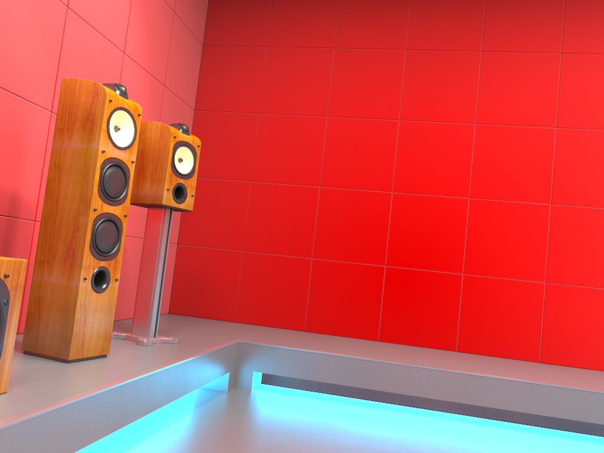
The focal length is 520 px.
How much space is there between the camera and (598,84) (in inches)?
132

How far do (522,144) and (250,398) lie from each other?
2329 millimetres

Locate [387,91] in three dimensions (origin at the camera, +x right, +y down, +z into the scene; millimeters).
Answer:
(593, -931, 3612)

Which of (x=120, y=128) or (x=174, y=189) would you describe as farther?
(x=174, y=189)

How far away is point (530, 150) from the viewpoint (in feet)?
11.1

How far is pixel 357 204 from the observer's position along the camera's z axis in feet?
11.7

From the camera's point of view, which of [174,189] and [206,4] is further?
[206,4]

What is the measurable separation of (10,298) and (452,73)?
120 inches

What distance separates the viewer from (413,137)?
355cm

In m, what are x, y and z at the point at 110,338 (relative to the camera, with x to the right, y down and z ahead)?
(-0.74, 0.43, 2.01)

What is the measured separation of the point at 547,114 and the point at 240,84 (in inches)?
82.9

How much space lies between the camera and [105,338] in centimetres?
199

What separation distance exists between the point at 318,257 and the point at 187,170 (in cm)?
133

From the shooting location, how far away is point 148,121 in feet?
8.27

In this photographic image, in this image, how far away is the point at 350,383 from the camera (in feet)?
8.80

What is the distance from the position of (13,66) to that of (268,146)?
6.11 ft

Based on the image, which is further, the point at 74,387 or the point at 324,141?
the point at 324,141

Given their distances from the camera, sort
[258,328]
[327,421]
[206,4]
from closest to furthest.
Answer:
[327,421] < [258,328] < [206,4]

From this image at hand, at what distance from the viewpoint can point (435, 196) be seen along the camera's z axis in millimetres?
3480

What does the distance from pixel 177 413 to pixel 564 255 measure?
98.4 inches

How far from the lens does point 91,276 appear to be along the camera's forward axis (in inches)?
75.0

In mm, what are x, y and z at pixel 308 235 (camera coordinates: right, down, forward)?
(47, 63, 3616)

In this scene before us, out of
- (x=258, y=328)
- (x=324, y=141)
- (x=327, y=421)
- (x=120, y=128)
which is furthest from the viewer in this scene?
(x=324, y=141)
